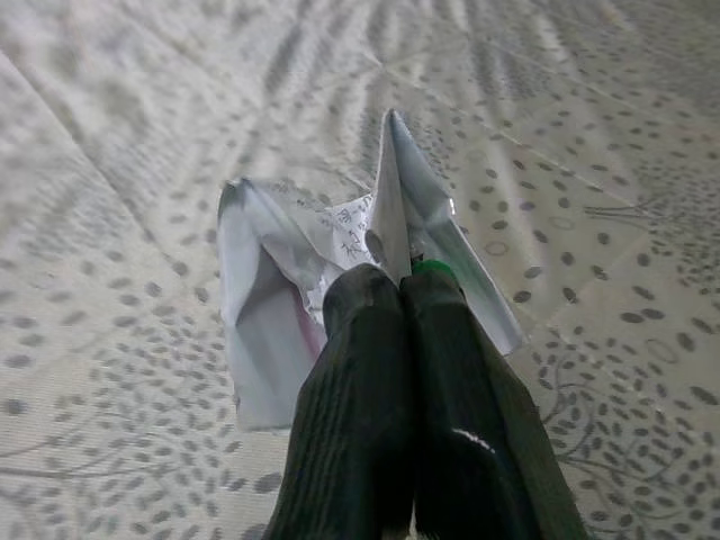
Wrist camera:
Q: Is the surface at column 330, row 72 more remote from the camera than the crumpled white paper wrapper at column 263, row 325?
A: yes
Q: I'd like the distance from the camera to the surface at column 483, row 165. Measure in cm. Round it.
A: roughly 26 cm
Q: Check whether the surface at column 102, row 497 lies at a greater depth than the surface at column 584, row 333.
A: no
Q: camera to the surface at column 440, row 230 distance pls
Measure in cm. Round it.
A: roughly 13 cm
